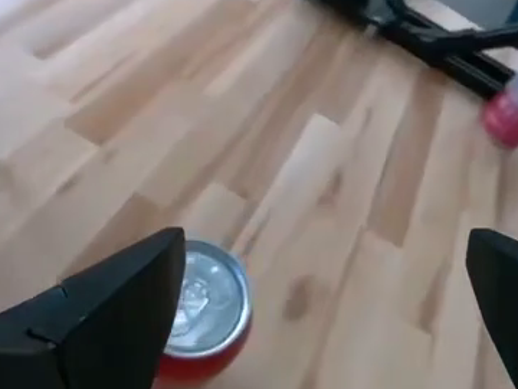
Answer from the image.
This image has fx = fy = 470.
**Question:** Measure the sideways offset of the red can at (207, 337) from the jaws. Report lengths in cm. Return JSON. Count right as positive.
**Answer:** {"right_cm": -4.6}

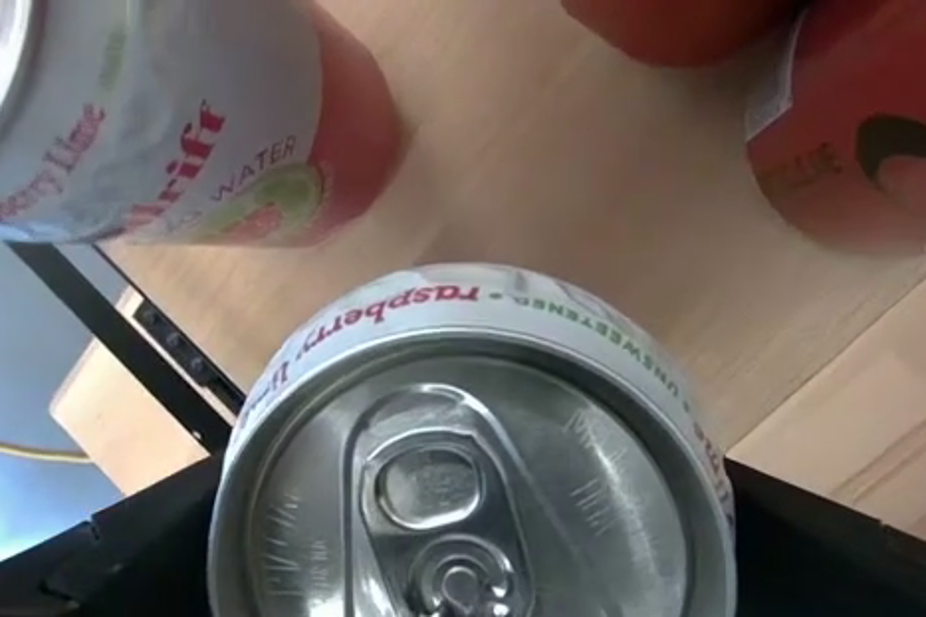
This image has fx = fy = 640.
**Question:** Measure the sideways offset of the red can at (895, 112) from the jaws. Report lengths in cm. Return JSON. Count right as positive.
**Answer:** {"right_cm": 5.4}

